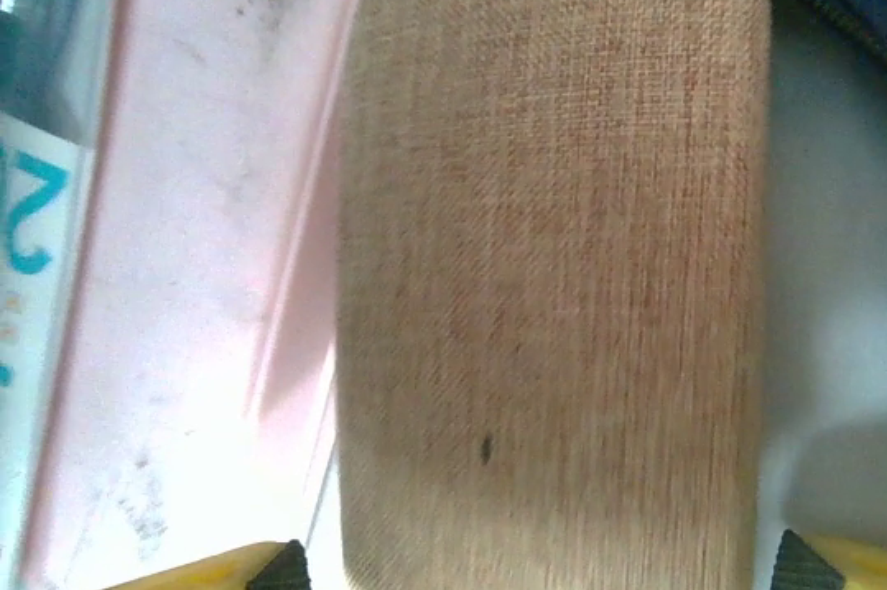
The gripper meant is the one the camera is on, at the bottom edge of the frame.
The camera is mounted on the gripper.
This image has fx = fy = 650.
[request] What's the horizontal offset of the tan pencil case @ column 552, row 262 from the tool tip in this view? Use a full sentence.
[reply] Laterally, the tan pencil case @ column 552, row 262 lies away from the gripper tips by 0.1cm right.
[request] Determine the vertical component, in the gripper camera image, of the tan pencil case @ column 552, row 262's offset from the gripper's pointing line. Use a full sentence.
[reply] The up/down move of the end effector in its own frame that lines it up with the tan pencil case @ column 552, row 262 is 4.4cm up.
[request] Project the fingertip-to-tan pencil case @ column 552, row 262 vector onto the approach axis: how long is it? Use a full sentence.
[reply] The forward distance from the fingertips along the gripper's pointing direction to the tan pencil case @ column 552, row 262 is 0.9cm.
